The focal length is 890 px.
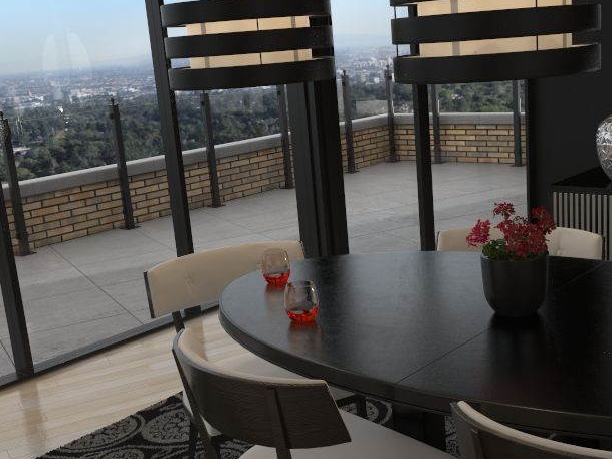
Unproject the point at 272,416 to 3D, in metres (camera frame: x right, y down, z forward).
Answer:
(-0.08, 0.43, 2.03)

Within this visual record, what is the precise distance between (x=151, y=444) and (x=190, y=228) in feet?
5.95

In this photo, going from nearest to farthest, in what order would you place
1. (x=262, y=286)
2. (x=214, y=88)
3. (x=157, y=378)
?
(x=214, y=88), (x=262, y=286), (x=157, y=378)

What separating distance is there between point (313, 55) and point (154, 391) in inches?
100

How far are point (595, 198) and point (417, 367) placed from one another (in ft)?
7.75

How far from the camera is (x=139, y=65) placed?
4.88m

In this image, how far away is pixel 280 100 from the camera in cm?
570

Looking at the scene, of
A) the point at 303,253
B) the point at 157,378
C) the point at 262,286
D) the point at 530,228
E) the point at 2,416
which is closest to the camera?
the point at 530,228

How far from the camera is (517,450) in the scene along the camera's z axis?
162cm

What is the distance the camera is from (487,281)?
2.39 meters

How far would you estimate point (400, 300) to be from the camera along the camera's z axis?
8.64 feet

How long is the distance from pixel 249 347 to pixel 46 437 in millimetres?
1699

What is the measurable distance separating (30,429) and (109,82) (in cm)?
186

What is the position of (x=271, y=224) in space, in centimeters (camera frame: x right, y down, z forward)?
(-22, -3, 573)

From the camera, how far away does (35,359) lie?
4.54 m

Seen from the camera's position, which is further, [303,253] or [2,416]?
[2,416]

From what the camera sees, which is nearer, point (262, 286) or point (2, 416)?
point (262, 286)

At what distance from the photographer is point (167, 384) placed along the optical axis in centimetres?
424

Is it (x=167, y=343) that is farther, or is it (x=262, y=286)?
(x=167, y=343)

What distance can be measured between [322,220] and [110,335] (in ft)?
5.62

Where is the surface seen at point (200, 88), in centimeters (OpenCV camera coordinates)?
(-32, -42, 272)

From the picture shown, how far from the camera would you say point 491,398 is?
1883mm

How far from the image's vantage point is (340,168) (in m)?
5.90
